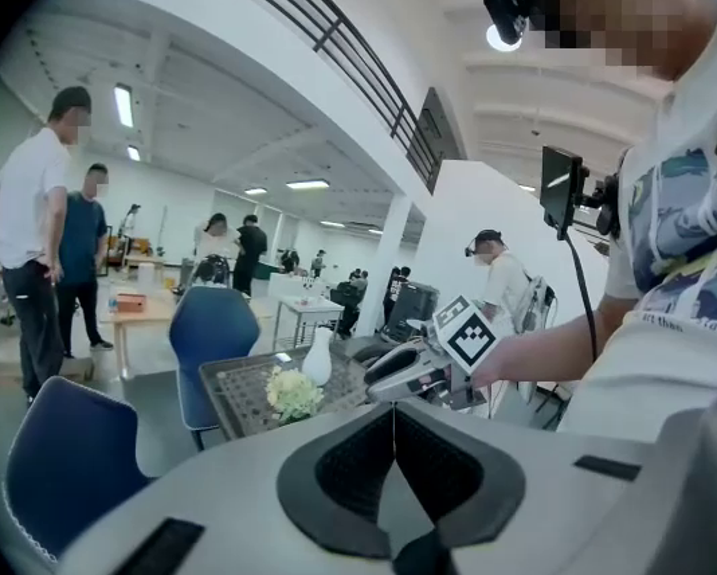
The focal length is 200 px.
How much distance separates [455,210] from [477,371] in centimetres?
395.3

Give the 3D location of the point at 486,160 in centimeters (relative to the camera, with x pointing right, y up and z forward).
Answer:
(422.0, 450.6, 557.2)

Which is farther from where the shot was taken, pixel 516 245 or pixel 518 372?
pixel 516 245

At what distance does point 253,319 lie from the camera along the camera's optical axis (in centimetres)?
104.0

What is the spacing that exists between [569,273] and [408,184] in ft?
10.180

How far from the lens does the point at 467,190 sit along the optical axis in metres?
3.343

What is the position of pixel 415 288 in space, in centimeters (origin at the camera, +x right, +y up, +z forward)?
(88.0, -0.4, 305.0)

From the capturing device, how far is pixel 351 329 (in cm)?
381.6

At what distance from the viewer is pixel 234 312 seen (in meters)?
0.989

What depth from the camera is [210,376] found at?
1.910 feet

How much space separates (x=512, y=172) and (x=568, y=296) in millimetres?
5584

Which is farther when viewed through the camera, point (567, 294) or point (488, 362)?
point (567, 294)

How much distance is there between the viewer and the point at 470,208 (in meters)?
3.297

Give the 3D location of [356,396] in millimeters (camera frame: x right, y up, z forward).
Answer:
(-16, -400, 684)

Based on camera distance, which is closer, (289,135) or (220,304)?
(220,304)

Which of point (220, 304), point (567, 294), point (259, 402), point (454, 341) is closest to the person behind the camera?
point (454, 341)

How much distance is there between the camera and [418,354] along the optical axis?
0.281 m

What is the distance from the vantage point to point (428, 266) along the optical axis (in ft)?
11.935

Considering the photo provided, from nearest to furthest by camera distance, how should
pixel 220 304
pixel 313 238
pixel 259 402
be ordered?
pixel 259 402
pixel 220 304
pixel 313 238

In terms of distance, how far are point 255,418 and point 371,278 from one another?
2.926 meters

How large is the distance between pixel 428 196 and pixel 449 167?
0.850 metres

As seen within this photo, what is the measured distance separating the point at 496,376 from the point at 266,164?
196.11 inches

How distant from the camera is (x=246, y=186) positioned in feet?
16.838
